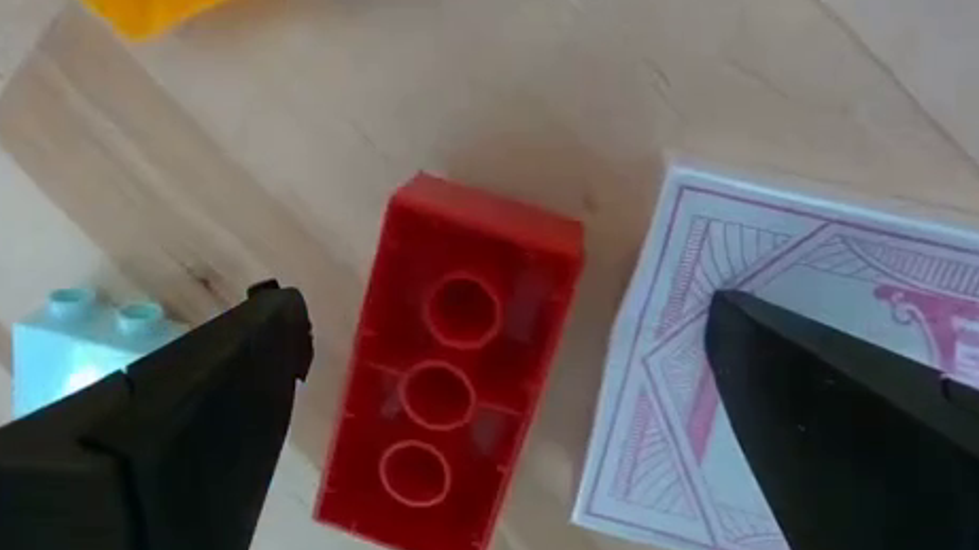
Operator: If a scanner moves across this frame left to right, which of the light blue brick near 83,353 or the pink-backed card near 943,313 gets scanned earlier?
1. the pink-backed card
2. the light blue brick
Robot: 2
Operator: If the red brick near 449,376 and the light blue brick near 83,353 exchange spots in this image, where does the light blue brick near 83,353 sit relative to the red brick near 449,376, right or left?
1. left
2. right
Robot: 2
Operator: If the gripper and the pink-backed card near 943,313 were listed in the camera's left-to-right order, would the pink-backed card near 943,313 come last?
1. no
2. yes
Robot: 2
